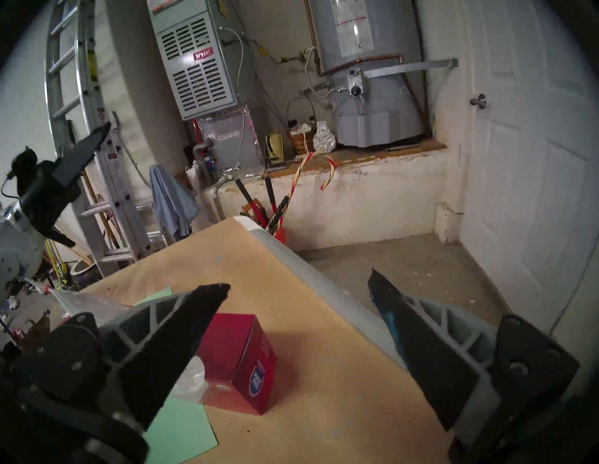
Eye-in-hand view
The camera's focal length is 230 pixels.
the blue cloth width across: 211 mm.
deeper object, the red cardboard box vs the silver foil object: The silver foil object.
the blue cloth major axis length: 329 mm.
